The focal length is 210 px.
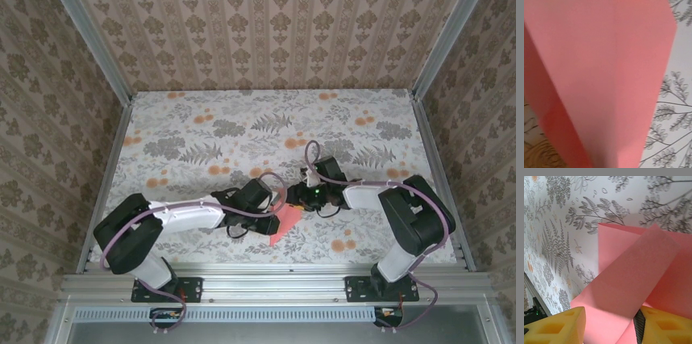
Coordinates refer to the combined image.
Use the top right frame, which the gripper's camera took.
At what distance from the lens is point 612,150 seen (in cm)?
11.8

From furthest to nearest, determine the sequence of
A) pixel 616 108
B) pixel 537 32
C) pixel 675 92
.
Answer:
1. pixel 675 92
2. pixel 616 108
3. pixel 537 32

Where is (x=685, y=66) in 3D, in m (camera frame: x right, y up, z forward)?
(0.052, 0.011, 0.142)

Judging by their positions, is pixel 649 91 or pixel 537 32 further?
pixel 649 91

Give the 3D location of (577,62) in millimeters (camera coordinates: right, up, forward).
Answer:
(-15, 10, 105)

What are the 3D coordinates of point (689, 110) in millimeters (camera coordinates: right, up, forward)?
(57, -19, 146)

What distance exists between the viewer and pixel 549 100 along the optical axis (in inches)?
4.04

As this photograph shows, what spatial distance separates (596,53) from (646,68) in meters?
0.035

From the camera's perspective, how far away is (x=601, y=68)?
0.112 metres

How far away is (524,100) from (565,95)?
1.9 cm

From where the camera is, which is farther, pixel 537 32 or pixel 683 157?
pixel 683 157

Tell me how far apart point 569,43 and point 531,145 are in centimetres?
5.3

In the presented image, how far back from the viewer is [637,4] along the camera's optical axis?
0.123 m

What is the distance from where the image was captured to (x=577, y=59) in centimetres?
10.5

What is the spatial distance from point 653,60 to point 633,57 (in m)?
0.014

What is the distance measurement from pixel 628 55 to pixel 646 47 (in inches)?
0.53

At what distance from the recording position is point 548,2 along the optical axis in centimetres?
9.8

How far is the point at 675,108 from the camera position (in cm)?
14.0

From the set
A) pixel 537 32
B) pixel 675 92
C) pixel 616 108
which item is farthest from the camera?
pixel 675 92

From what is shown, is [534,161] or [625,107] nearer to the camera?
[534,161]

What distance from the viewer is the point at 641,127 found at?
0.129 m

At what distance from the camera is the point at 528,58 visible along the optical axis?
98 millimetres

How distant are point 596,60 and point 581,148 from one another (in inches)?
1.85
